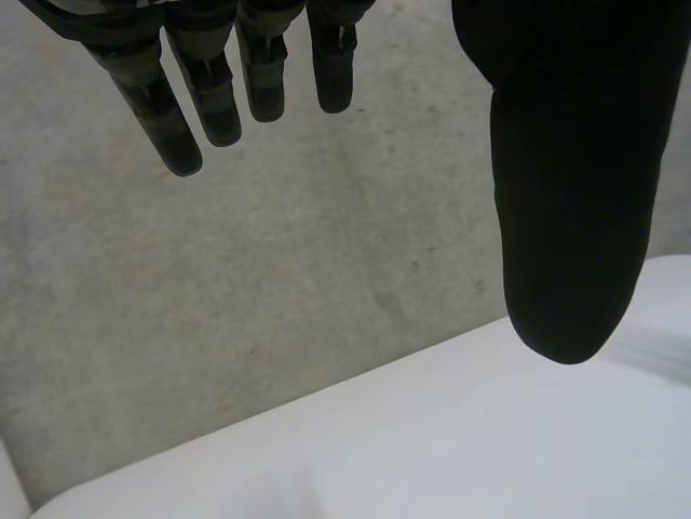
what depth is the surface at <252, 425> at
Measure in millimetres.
656 millimetres
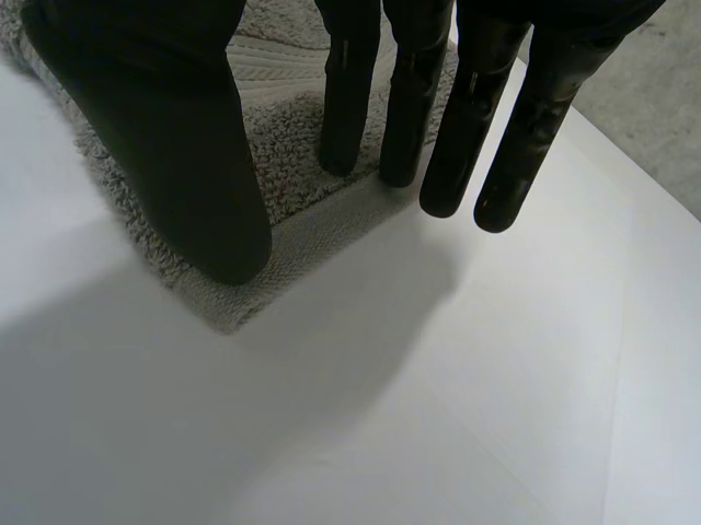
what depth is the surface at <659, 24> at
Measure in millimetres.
478 millimetres
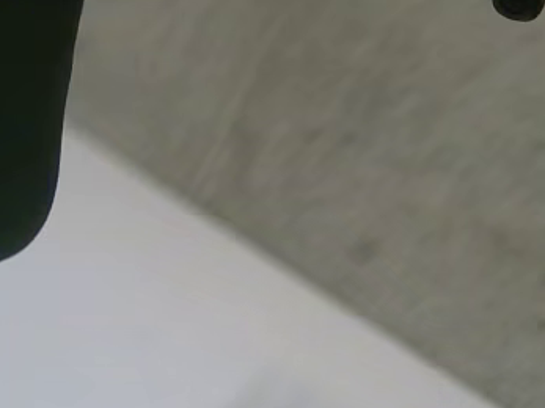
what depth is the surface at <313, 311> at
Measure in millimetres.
650 millimetres
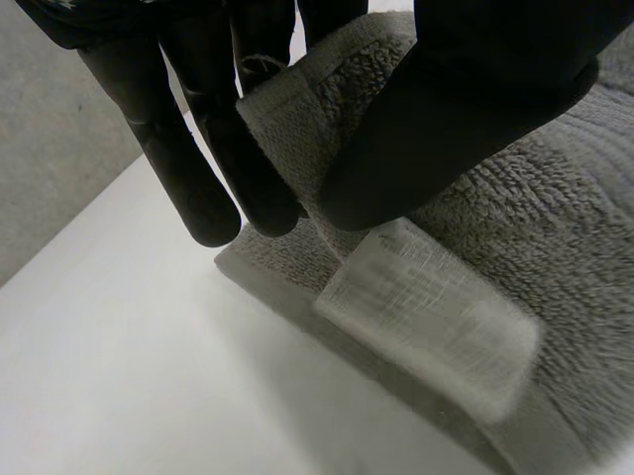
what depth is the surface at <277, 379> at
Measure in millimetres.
264 millimetres
